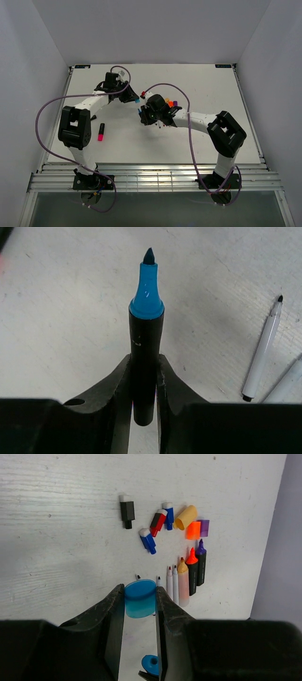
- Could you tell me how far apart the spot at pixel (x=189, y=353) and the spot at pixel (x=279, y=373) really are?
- about 7.4 centimetres
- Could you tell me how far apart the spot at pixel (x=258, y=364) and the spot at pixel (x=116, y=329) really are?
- about 13.3 centimetres
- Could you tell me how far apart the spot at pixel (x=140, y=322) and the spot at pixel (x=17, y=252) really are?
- about 23.1 centimetres
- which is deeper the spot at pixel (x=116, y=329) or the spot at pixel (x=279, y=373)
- the spot at pixel (x=116, y=329)
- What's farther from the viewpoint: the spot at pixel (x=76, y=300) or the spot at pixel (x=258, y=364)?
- the spot at pixel (x=76, y=300)
